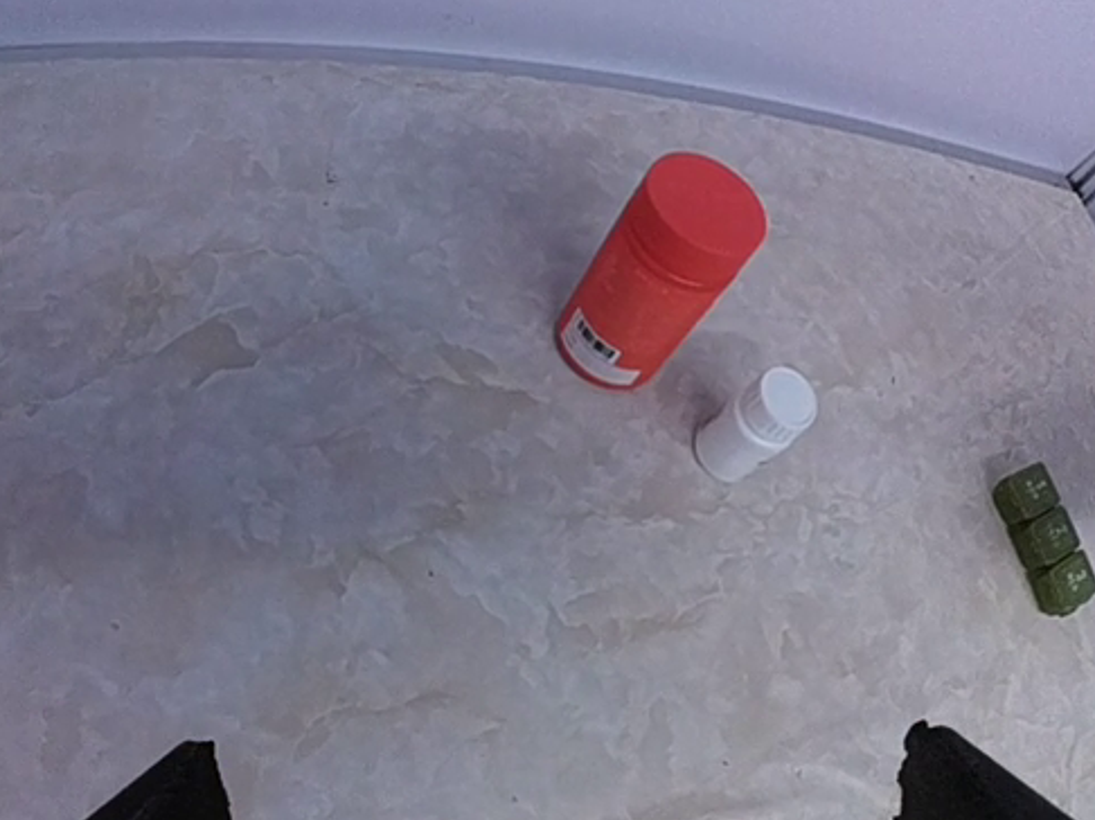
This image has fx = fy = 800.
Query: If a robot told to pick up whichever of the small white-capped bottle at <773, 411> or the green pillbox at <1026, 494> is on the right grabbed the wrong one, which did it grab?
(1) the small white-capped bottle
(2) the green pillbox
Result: (1)
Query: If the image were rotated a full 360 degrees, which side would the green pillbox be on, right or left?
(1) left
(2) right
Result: (2)
